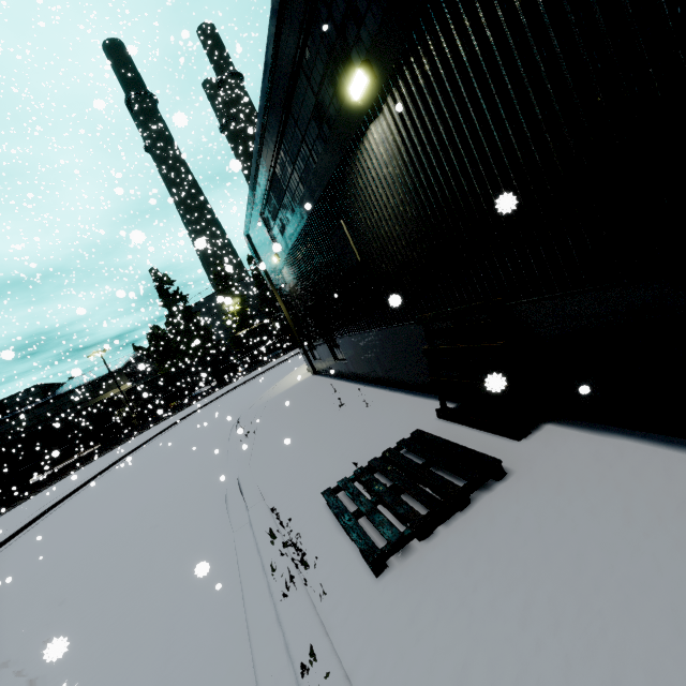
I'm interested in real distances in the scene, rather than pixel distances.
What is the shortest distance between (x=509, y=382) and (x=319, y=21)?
251 inches

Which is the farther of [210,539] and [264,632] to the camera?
[210,539]

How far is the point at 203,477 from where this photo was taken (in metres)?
10.6

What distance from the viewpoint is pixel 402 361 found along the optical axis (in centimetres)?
830

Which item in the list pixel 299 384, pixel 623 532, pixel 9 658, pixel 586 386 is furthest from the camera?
pixel 299 384

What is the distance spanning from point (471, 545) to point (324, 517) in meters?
2.32

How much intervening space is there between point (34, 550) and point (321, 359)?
39.7 feet

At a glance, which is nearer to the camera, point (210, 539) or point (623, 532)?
point (623, 532)

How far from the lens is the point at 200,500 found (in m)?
8.88

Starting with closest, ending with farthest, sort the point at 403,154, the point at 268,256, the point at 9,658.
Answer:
the point at 403,154, the point at 9,658, the point at 268,256

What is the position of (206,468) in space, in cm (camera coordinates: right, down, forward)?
(-453, 417, 1137)

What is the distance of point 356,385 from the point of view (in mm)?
11703

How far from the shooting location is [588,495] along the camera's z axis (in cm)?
334

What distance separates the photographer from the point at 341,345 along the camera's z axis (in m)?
12.0

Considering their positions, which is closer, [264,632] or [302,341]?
[264,632]

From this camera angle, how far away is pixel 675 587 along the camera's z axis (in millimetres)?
2336

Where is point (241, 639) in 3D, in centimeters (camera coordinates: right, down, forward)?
(-117, 342, 396)

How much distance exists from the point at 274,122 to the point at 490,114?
6476 mm

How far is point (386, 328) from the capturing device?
8.11 meters

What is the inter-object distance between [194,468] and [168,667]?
8590 mm

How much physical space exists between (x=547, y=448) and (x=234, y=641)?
4376 millimetres

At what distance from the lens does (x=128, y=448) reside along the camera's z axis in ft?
79.9

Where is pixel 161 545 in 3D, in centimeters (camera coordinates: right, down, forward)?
(-393, 437, 741)
